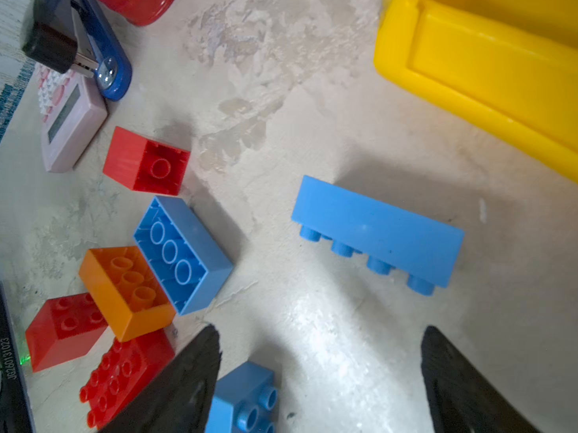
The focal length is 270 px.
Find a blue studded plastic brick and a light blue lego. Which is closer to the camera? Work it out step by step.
Blue studded plastic brick: at (404, 241), depth ≈ 9.7 cm
Light blue lego: at (244, 400), depth ≈ 12.5 cm
Comparison: 9.7 < 12.5
Answer: blue studded plastic brick
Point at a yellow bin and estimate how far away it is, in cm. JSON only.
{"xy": [557, 51], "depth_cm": 7.3}
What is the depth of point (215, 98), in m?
0.19
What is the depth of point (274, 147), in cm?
16.5
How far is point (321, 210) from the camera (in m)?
0.11
